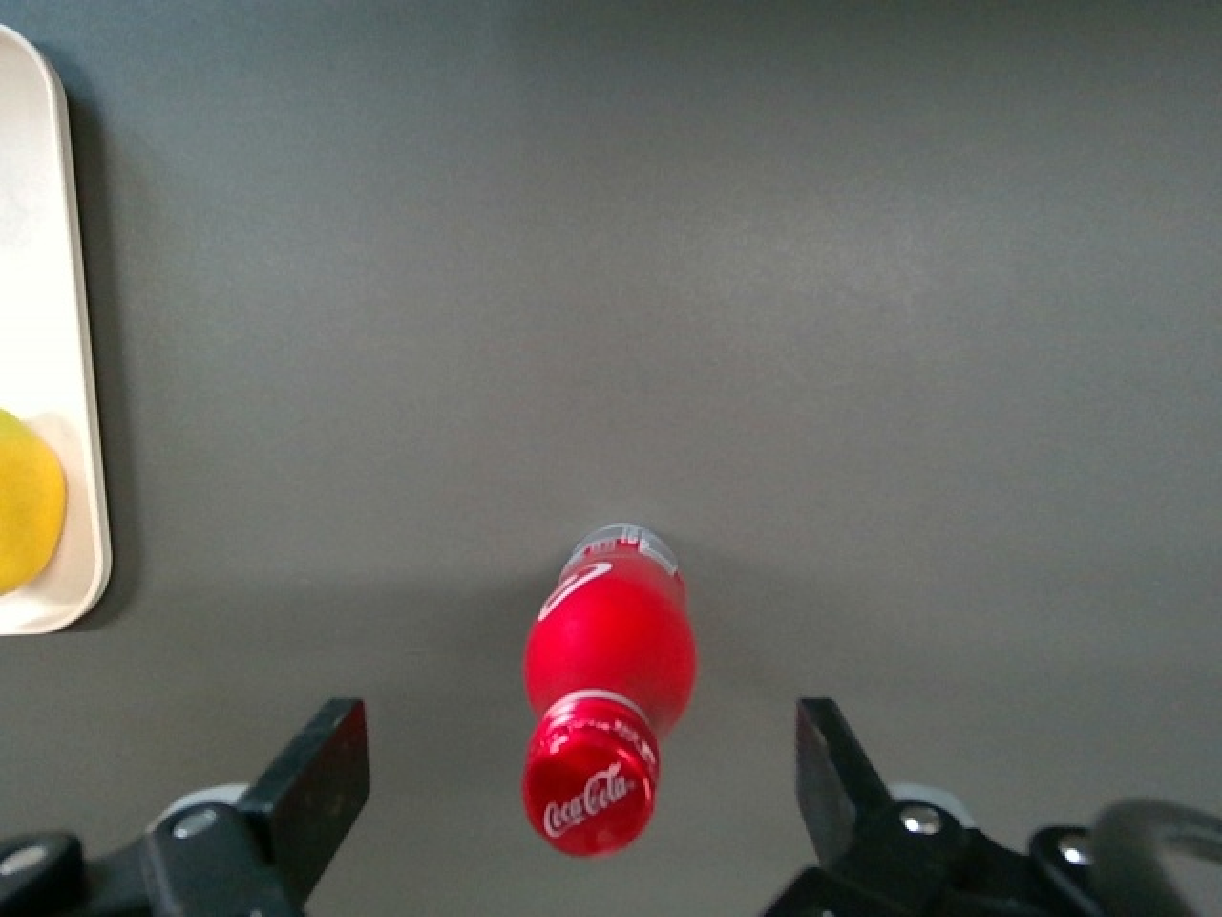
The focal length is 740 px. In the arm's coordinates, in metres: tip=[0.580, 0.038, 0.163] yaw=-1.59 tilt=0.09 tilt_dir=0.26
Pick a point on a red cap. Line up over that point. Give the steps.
Red cap: pixel (592, 755)
Where the gripper would land: (573, 712)
Error right in the picture ≈ 0.005 m
Error up in the picture ≈ -0.001 m
Picture right, in the arm's axes = (cos(yaw), sin(yaw)) = (cos(-1.59), sin(-1.59)) = (-0.019, -1.000)
Picture up, in the arm's axes = (-sin(yaw), cos(yaw)) = (1.000, -0.019)
Move = error right * picture right + error up * picture up = 0.005 * (-0.019, -1.000) + (-0.001) * (1.000, -0.019) = (-0.001, -0.005) m
New position = tip + move = (0.580, 0.038) + (-0.001, -0.005) = (0.579, 0.033) m
Distance to move = sqrt((-0.001)^2 + (-0.005)^2) = 0.005 m
Lined up already (within 0.02 m)? 0.005 < 0.02, so yes
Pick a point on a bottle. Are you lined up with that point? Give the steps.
Bottle: pixel (608, 644)
Where the gripper would land: (573, 712)
Error right in the picture ≈ 0.006 m
Error up in the picture ≈ 0.006 m
Picture right, in the arm's axes = (cos(yaw), sin(yaw)) = (cos(-1.59), sin(-1.59)) = (-0.019, -1.000)
Picture up, in the arm's axes = (-sin(yaw), cos(yaw)) = (1.000, -0.019)
Move = error right * picture right + error up * picture up = 0.006 * (-0.019, -1.000) + 0.006 * (1.000, -0.019) = (0.006, -0.006) m
New position = tip + move = (0.580, 0.038) + (0.006, -0.006) = (0.586, 0.032) m
Distance to move = sqrt(0.006^2 + (-0.006)^2) = 0.008 m
Lined up (within 0.02 m)? 0.008 < 0.02, so yes
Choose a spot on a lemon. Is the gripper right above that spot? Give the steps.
Lemon: pixel (31, 476)
Where the gripper would land: (573, 712)
Error right in the picture ≈ -0.235 m
Error up in the picture ≈ 0.045 m
Picture right, in the arm's axes = (cos(yaw), sin(yaw)) = (cos(-1.59), sin(-1.59)) = (-0.019, -1.000)
Picture up, in the arm's axes = (-sin(yaw), cos(yaw)) = (1.000, -0.019)
Move = error right * picture right + error up * picture up = -0.235 * (-0.019, -1.000) + 0.045 * (1.000, -0.019) = (0.049, 0.234) m
New position = tip + move = (0.580, 0.038) + (0.049, 0.234) = (0.629, 0.272) m
Distance to move = sqrt(0.049^2 + 0.234^2) = 0.239 m
Lined up (within 0.02 m)? 0.239 >= 0.02, so no
